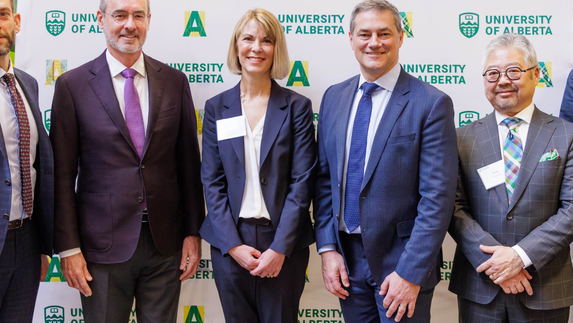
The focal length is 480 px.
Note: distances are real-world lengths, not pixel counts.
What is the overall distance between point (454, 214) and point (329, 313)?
110 cm

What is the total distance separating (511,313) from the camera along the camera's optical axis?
6.30 feet

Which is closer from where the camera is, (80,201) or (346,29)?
(80,201)

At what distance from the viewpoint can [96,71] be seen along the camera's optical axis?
2.20 meters

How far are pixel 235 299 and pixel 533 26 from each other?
2.14 m

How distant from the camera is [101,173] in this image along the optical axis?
2.15 metres

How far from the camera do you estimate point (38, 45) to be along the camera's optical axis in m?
2.73

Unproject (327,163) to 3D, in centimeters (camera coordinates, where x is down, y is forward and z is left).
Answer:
(1, 212, -18)

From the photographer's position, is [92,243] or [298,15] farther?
[298,15]

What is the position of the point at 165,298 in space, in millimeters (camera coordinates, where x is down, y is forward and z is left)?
(636, 2299, 562)

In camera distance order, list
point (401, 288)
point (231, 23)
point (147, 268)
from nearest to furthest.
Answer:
point (401, 288), point (147, 268), point (231, 23)

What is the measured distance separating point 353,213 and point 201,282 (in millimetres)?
1213

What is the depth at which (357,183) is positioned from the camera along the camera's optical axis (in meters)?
1.96

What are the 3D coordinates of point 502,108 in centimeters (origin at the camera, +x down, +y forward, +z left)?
(-22, 195, -90)

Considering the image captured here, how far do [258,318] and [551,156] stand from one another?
4.66ft

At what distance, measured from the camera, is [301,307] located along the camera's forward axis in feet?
9.12

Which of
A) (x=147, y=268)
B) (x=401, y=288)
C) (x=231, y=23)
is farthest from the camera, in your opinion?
(x=231, y=23)

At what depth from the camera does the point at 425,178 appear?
1.88 metres

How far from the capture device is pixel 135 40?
7.19ft

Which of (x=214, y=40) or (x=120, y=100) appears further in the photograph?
(x=214, y=40)

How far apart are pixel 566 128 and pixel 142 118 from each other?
5.95ft

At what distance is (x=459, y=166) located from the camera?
2033 millimetres

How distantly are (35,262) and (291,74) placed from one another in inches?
60.9
